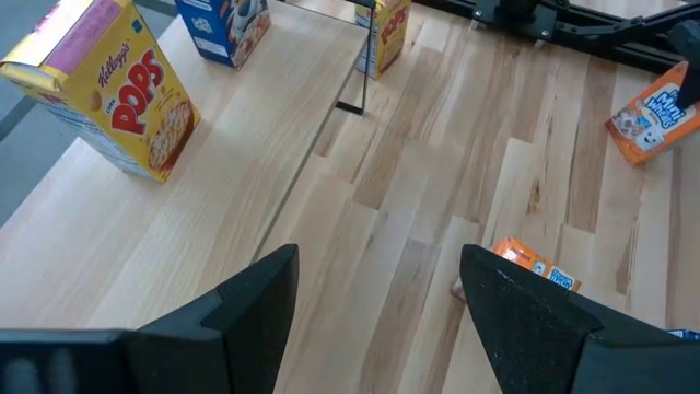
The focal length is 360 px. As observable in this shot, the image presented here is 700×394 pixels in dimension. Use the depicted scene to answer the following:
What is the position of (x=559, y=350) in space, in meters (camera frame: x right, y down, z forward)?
(0.038, 0.027, 0.064)

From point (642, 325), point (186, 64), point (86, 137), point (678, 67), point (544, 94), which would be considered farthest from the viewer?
point (544, 94)

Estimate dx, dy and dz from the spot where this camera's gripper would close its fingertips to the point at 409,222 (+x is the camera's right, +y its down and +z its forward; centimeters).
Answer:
(6.2, 1.0, 33.8)

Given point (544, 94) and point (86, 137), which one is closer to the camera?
point (86, 137)

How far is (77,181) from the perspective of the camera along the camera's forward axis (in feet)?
0.973

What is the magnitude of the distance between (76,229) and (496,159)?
0.473m

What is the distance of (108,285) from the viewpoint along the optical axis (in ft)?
0.871

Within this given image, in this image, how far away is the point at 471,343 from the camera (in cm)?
39.4

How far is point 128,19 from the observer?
8.55 inches

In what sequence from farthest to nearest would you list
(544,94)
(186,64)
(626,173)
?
(544,94) → (626,173) → (186,64)

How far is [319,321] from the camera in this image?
400 mm

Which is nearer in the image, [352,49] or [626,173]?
[352,49]

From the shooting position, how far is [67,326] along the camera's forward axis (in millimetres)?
253

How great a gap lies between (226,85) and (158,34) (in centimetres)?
170.3

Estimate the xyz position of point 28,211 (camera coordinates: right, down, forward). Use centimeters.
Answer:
(-26.3, 1.0, 28.5)

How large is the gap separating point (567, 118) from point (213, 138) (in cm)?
48.5

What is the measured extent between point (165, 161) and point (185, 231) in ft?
0.202

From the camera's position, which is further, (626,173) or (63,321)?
(626,173)

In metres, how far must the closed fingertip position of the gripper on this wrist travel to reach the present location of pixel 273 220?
0.200

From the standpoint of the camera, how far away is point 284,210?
0.450 m

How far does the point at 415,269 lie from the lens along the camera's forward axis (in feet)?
1.394

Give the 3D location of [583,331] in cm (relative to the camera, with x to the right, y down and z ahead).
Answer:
(3.9, 2.2, 5.9)

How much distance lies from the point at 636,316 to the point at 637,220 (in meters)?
0.125

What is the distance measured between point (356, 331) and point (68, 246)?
0.280 meters

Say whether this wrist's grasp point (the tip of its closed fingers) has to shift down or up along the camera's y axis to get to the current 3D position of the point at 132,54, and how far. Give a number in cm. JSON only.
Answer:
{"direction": "up", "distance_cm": 11.4}

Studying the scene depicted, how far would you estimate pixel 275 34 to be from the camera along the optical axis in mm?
366

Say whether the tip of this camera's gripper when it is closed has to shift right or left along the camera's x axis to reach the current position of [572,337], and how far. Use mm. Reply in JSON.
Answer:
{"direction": "right", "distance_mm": 28}
